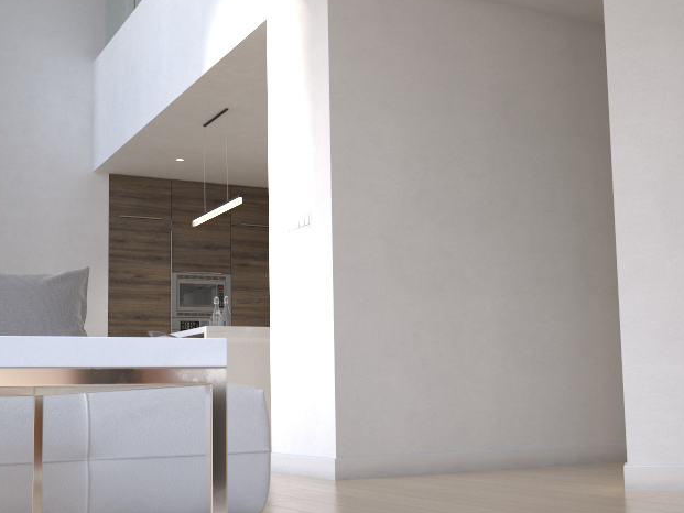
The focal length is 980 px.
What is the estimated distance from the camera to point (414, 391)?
4765 mm

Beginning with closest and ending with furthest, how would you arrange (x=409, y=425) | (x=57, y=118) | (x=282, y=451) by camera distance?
1. (x=409, y=425)
2. (x=282, y=451)
3. (x=57, y=118)

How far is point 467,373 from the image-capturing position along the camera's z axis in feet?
16.2

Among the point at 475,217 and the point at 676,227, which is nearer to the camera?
the point at 676,227

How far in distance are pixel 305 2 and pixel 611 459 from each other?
116 inches

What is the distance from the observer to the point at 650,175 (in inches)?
150

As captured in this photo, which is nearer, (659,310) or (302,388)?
(659,310)

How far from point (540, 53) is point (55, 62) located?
17.2 ft

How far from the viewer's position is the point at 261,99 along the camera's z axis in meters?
6.99

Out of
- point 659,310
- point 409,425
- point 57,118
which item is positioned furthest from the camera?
point 57,118

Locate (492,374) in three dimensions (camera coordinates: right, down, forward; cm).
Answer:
(78, 61, 500)

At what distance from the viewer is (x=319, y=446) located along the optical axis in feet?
15.3

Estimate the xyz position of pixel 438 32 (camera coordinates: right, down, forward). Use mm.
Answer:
(507, -1170, 5133)

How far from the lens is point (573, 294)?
209 inches

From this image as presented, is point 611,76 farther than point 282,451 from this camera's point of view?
No

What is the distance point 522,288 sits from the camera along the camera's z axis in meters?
5.16

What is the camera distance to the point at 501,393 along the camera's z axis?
500 centimetres

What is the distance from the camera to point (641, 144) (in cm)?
384

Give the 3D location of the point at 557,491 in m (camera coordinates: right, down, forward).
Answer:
(0.83, 0.91, 3.73)

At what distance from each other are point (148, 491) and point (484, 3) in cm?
364

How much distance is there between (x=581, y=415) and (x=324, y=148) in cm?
200

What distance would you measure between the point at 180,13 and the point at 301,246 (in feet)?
8.97

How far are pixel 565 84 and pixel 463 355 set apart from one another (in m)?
1.70
